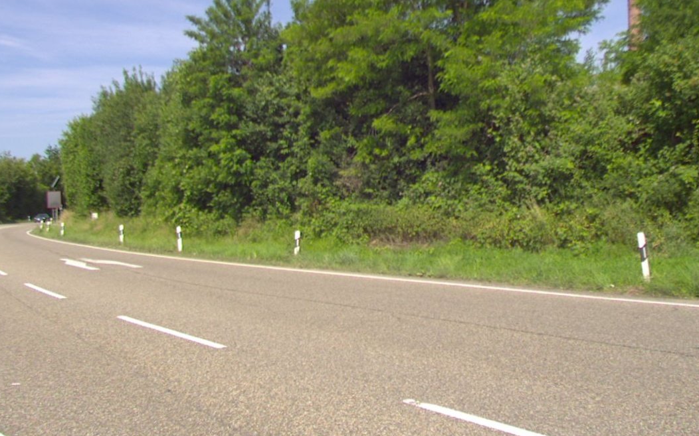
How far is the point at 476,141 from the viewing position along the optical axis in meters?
19.3

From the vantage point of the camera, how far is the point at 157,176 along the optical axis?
34.5 metres

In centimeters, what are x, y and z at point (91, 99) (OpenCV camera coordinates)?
(-1749, -781, 4456)

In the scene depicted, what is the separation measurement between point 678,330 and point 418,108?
45.9ft

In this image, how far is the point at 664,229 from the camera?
14468 millimetres

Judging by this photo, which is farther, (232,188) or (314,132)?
(232,188)

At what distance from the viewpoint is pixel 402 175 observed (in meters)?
21.4

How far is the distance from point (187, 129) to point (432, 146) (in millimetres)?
14111

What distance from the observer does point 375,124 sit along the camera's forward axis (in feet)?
64.0

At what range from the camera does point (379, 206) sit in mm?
21398

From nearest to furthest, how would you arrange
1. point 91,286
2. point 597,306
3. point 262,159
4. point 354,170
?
point 597,306, point 91,286, point 354,170, point 262,159

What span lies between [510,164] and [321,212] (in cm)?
743

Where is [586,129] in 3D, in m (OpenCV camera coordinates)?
(5.70, -2.10, 15.98)

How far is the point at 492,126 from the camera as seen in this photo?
2135 cm

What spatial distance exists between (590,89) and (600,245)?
15.3 ft

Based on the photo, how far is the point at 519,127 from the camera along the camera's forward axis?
1746 centimetres

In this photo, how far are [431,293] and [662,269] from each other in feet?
13.6

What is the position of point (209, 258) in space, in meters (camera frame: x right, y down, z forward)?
(-4.79, 1.33, 22.65)

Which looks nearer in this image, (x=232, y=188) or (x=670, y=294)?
(x=670, y=294)

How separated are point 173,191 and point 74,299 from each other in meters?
21.5

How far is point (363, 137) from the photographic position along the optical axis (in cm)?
2191

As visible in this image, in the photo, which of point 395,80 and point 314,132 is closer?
point 395,80

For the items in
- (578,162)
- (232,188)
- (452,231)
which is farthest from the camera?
(232,188)
